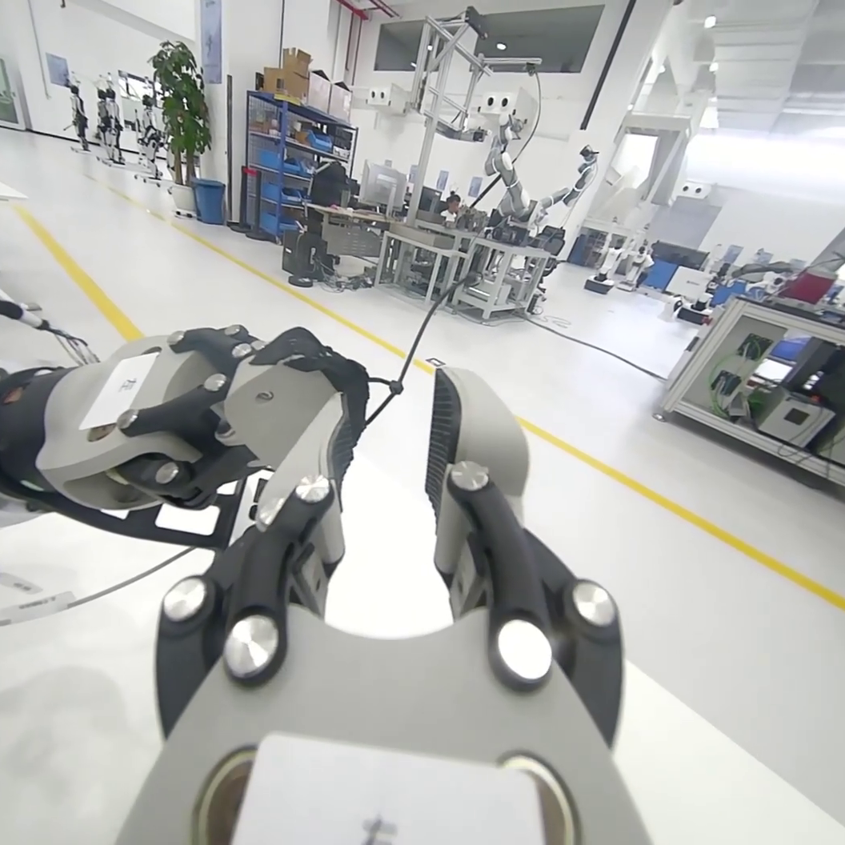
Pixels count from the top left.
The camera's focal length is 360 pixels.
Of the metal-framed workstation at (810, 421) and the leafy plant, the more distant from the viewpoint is the leafy plant.
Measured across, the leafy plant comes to 52 cm.
